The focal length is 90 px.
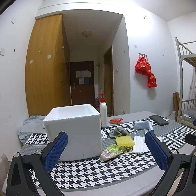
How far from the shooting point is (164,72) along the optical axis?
5.373ft

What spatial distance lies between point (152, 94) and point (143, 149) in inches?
64.88

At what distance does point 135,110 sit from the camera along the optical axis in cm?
159.2

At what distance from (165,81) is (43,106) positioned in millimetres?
2505

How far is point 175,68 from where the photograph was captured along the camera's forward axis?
1.712m

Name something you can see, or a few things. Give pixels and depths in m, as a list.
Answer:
- white foam box [73,132]: 0.256 m
- blue face mask [141,125]: 0.449 m
- grey cloth [118,132]: 0.389 m
- folded white cloths [139,144]: 0.319 m
- houndstooth cloth [98,170]: 0.219 m
- crumpled green-and-pink packet [113,151]: 0.271 m

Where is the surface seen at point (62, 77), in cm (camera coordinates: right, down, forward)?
(-87.7, -51.2, 213.4)

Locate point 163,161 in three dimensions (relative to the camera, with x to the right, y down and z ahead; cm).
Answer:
(5.6, 5.5, 5.2)

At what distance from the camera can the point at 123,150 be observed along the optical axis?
11.64 inches

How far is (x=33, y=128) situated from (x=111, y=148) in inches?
47.13

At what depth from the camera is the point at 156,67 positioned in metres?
1.576

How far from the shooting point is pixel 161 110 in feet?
5.698

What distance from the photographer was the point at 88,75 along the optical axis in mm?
3947

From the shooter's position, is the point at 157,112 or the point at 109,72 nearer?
the point at 157,112

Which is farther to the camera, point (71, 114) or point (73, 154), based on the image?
point (71, 114)

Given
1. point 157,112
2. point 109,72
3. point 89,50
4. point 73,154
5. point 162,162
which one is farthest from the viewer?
point 89,50

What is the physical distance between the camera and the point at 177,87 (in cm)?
179.1

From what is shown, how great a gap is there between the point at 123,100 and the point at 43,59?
5.507 feet
